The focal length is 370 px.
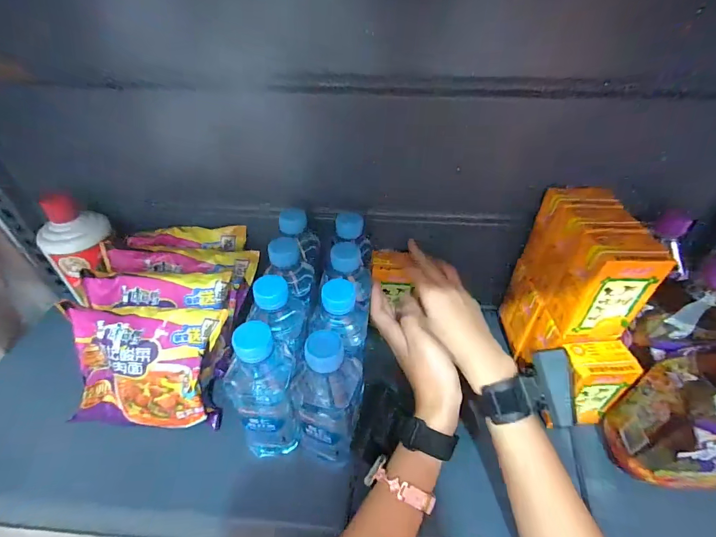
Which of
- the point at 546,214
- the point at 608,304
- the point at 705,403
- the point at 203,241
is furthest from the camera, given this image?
the point at 203,241

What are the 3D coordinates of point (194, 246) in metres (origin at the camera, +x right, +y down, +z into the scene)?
(-0.214, -0.028, 0.482)

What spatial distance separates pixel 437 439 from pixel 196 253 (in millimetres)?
354

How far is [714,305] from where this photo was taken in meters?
0.352

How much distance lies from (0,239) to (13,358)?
17.5 cm

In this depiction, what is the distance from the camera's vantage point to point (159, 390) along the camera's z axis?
39.6cm

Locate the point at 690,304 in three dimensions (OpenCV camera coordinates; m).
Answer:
(0.322, 0.035, 0.359)

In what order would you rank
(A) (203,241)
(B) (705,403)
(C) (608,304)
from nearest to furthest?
(B) (705,403)
(C) (608,304)
(A) (203,241)

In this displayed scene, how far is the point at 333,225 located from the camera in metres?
0.450

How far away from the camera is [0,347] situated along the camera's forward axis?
54.8 cm

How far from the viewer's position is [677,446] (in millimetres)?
334

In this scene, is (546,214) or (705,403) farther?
(546,214)

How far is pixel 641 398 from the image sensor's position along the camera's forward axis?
1.192 ft

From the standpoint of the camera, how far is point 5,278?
0.544 meters

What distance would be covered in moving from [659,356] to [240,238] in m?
0.491

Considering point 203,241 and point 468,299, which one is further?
point 203,241

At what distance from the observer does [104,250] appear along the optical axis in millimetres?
459

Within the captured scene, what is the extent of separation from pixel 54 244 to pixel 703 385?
0.690 m

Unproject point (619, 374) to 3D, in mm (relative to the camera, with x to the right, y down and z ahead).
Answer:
(260, 105, 370)

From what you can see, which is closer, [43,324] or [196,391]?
[196,391]

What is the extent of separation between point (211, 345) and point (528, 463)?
13.02 inches

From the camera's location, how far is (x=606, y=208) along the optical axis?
0.390 metres

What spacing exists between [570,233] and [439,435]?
0.243 m
